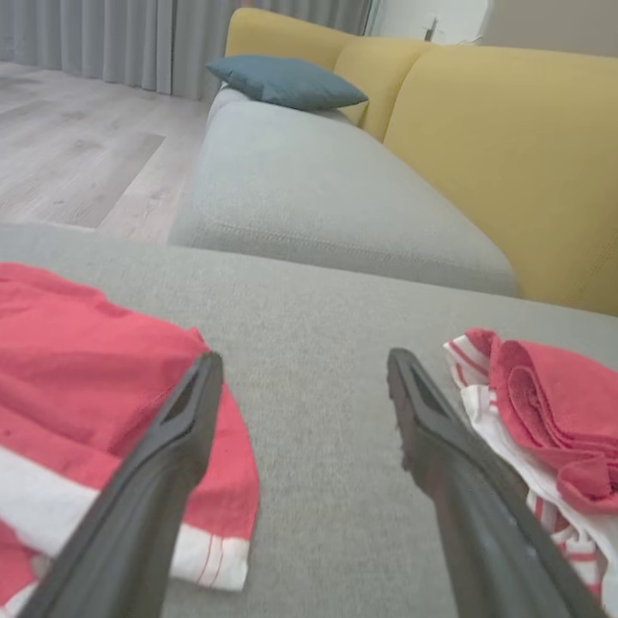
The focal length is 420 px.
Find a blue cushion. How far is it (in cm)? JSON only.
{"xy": [288, 82], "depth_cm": 149.3}
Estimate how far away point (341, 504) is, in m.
0.202
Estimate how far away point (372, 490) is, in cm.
21.1
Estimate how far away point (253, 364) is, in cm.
26.9
